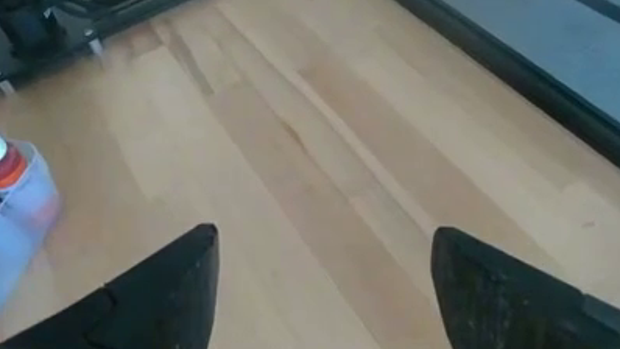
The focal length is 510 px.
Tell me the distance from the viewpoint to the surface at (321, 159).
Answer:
Relative to the camera, the surface at (321, 159) sits at a depth of 444 millimetres.
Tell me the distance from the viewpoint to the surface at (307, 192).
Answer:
Relative to the camera, the surface at (307, 192) sits at a depth of 424 millimetres.
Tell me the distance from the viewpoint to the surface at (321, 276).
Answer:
Relative to the camera, the surface at (321, 276) sits at a depth of 378 millimetres.
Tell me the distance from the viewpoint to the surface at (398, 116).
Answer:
Relative to the camera, the surface at (398, 116) sits at a depth of 466 millimetres.
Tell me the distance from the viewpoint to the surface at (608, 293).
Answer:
Relative to the camera, the surface at (608, 293) sits at a depth of 354 millimetres.
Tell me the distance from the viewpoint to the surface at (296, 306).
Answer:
Relative to the camera, the surface at (296, 306) sits at a depth of 365 millimetres.
